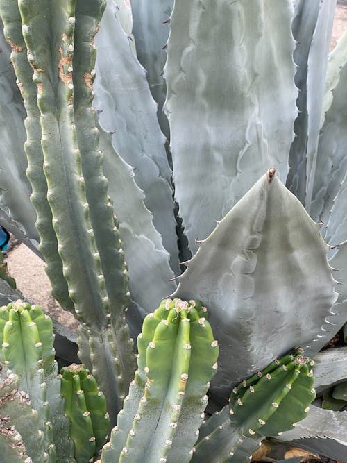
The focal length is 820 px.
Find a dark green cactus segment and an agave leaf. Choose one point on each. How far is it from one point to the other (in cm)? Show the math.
Dark green cactus segment: pixel (274, 397), depth ≈ 105.9 cm
Agave leaf: pixel (261, 280), depth ≈ 100.3 cm
Offset in the image plane ≈ 15.6 cm
Depth offset = 105.9 - 100.3 = 5.6 cm
Straight-line distance = √(offset in the image plane² + depth offset²) = √(15.6² + 5.6²) = 16.6 cm
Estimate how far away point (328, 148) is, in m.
1.37
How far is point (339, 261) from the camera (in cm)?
116.4
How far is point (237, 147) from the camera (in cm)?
117.9
